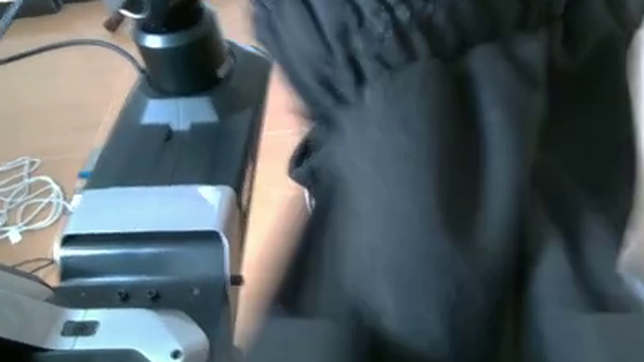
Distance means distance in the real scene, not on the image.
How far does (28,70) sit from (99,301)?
2369 mm

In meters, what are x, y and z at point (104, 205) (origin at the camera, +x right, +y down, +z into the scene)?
(-0.189, 0.021, 0.488)

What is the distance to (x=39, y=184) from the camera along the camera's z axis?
1.940m

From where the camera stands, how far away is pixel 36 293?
1.498 ft

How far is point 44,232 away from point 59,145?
0.443 meters

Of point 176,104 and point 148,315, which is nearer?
point 148,315

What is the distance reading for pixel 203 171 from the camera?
502 millimetres

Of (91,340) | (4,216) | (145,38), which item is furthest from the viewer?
(4,216)

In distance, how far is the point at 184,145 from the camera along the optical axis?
0.527 metres

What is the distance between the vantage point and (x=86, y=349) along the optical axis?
16.30 inches

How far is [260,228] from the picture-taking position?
1.525 metres

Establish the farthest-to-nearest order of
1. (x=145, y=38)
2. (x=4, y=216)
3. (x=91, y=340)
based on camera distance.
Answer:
(x=4, y=216), (x=145, y=38), (x=91, y=340)

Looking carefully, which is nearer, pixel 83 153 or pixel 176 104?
pixel 176 104

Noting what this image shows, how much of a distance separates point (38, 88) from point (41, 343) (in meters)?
2.241

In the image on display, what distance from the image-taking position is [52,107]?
225.1 cm

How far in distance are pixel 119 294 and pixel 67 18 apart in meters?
2.686

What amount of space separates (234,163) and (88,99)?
1963mm

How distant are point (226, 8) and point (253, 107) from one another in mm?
1885

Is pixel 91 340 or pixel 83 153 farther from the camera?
pixel 83 153

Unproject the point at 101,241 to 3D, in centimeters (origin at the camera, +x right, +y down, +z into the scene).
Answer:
(-18.5, 5.1, 47.0)

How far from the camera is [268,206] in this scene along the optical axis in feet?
5.095

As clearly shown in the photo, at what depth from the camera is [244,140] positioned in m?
0.528

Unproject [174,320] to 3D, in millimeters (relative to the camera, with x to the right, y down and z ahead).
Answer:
(-113, 110, 427)
